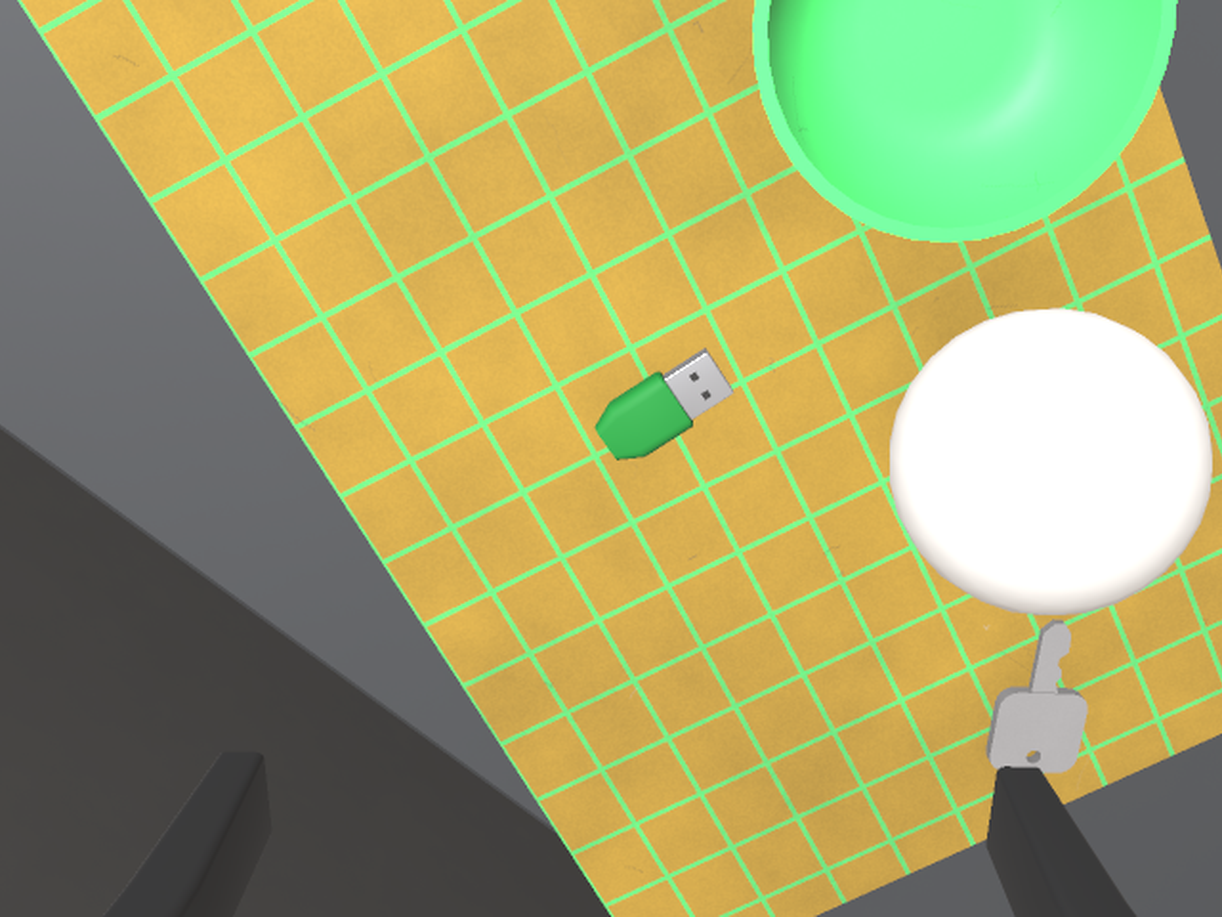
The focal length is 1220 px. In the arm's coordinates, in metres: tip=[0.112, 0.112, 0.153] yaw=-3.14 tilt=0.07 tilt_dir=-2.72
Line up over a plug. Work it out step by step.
Plug: pixel (661, 407)
Spot straight below the gripper: (595, 395)
Offset right in the picture ~ 0.015 m
Offset up in the picture ~ -0.001 m
Picture right, in the arm's axes = (cos(yaw), sin(yaw)) = (cos(-3.14), sin(-3.14)) = (-1.000, -0.002)
Picture up, in the arm's axes = (-sin(yaw), cos(yaw)) = (0.002, -1.000)
Move = offset right * picture right + offset up * picture up = 0.015 * (-1.000, -0.002) + (-0.001) * (0.002, -1.000) = (-0.015, 0.001) m
Goal = tip + move = (0.112, 0.112) + (-0.015, 0.001) = (0.097, 0.113) m
Distance to move = sqrt((-0.015)**2 + 0.001**2) = 0.015 m
Lined up to begin with (within 0.02 m)? 0.015 < 0.02, so yes
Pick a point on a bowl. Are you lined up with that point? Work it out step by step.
Bowl: pixel (957, 104)
Spot straight below the gripper: (595, 395)
Offset right in the picture ~ 0.079 m
Offset up in the picture ~ 0.068 m
Picture right, in the arm's axes = (cos(yaw), sin(yaw)) = (cos(-3.14), sin(-3.14)) = (-1.000, -0.002)
Picture up, in the arm's axes = (-sin(yaw), cos(yaw)) = (0.002, -1.000)
Move = offset right * picture right + offset up * picture up = 0.079 * (-1.000, -0.002) + 0.068 * (0.002, -1.000) = (-0.079, -0.068) m
Goal = tip + move = (0.112, 0.112) + (-0.079, -0.068) = (0.033, 0.044) m
Distance to move = sqrt((-0.079)**2 + (-0.068)**2) = 0.104 m
Lined up (within 0.02 m)? 0.104 >= 0.02, so no
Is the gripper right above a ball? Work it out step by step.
Ball: pixel (1051, 461)
Spot straight below the gripper: (595, 395)
Offset right in the picture ~ 0.086 m
Offset up in the picture ~ 0.006 m, after correcting for the viewing angle (in raw pixels, the point is below the landing spot)
Picture right, in the arm's axes = (cos(yaw), sin(yaw)) = (cos(-3.14), sin(-3.14)) = (-1.000, -0.002)
Picture up, in the arm's axes = (-sin(yaw), cos(yaw)) = (0.002, -1.000)
Move = offset right * picture right + offset up * picture up = 0.086 * (-1.000, -0.002) + 0.006 * (0.002, -1.000) = (-0.086, -0.006) m
Goal = tip + move = (0.112, 0.112) + (-0.086, -0.006) = (0.026, 0.106) m
Distance to move = sqrt((-0.086)**2 + (-0.006)**2) = 0.086 m
Lined up (within 0.02 m)? 0.086 >= 0.02, so no
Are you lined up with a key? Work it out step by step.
Key: pixel (1039, 713)
Spot straight below the gripper: (595, 395)
Offset right in the picture ~ 0.119 m
Offset up in the picture ~ -0.087 m
Picture right, in the arm's axes = (cos(yaw), sin(yaw)) = (cos(-3.14), sin(-3.14)) = (-1.000, -0.002)
Picture up, in the arm's axes = (-sin(yaw), cos(yaw)) = (0.002, -1.000)
Move = offset right * picture right + offset up * picture up = 0.119 * (-1.000, -0.002) + (-0.087) * (0.002, -1.000) = (-0.119, 0.087) m
Goal = tip + move = (0.112, 0.112) + (-0.119, 0.087) = (-0.007, 0.199) m
Distance to move = sqrt((-0.119)**2 + 0.087**2) = 0.147 m
Lined up (within 0.02 m)? 0.147 >= 0.02, so no
